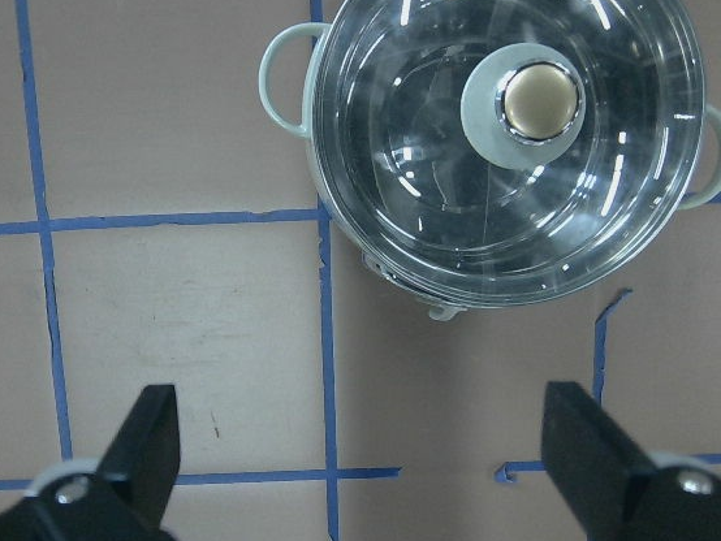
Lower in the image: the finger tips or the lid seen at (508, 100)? the finger tips
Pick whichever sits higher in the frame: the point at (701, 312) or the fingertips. the point at (701, 312)
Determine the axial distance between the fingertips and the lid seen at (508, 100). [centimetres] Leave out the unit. 17.6
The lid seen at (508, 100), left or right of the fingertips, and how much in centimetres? 8.4 to the right
